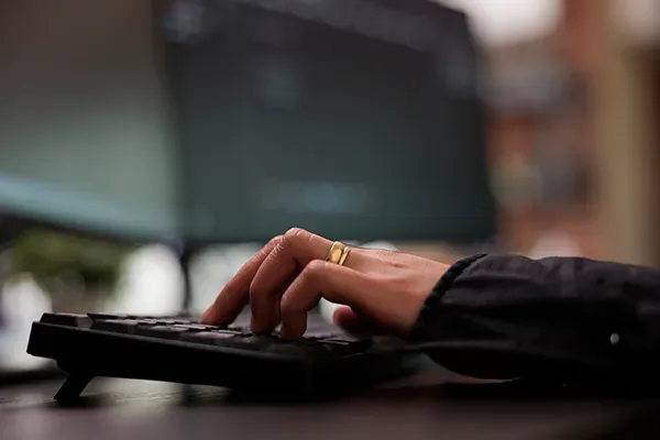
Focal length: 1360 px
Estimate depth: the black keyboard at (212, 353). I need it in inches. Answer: 30.0 inches.
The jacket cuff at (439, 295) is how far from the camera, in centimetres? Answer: 80.3 centimetres.
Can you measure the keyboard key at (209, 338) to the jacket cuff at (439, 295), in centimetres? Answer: 13.9 centimetres.
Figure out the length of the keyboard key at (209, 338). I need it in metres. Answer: 0.033 metres.
